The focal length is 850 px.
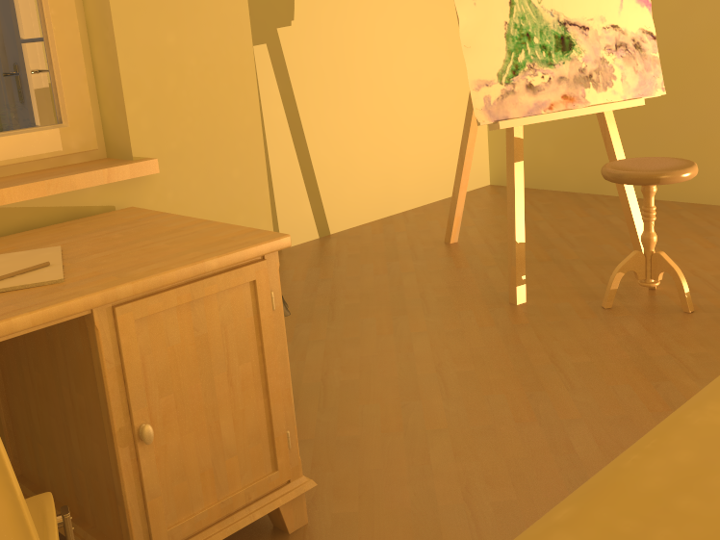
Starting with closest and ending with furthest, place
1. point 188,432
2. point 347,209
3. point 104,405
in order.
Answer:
point 104,405 < point 188,432 < point 347,209

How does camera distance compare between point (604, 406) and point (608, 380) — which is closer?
point (604, 406)

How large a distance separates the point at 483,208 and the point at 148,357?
371 cm

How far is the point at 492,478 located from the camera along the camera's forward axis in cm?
221

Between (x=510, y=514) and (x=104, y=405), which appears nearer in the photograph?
(x=104, y=405)

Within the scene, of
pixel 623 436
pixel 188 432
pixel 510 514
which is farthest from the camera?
pixel 623 436

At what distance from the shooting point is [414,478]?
2243mm

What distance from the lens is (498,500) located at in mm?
2115

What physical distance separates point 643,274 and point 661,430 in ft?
6.25

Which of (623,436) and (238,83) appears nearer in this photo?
(623,436)

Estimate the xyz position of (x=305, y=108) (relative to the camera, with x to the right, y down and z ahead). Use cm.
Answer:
(-29, -88, 460)

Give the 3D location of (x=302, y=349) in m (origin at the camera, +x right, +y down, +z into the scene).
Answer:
(-0.21, 0.30, 3.19)

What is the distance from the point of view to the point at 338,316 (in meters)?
3.51

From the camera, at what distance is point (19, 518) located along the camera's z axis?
3.55 ft

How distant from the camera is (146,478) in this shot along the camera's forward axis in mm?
1731

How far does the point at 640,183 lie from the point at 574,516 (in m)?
2.04

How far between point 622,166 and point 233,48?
160 cm

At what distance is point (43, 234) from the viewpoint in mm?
2097

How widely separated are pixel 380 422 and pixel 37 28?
1472 millimetres

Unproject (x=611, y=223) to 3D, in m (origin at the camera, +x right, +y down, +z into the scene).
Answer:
(1.35, -0.25, 4.57)

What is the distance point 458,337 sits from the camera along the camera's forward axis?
3.17 m

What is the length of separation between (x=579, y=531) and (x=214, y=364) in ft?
2.85

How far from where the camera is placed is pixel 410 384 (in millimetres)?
2808
